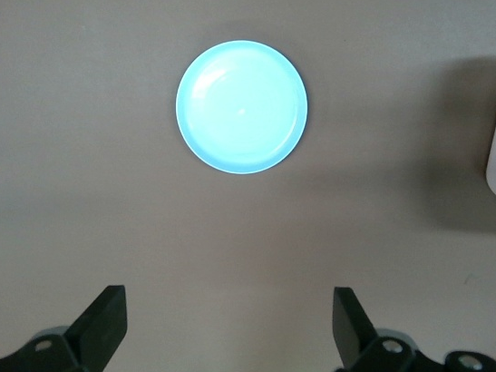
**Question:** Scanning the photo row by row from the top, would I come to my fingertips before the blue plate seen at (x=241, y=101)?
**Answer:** No.

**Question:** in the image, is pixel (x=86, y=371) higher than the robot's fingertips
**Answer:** No.

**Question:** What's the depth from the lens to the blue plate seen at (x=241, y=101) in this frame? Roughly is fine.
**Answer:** Maybe 50 centimeters.

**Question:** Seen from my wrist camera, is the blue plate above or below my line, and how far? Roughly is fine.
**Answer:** 14 centimeters up in the tool frame.

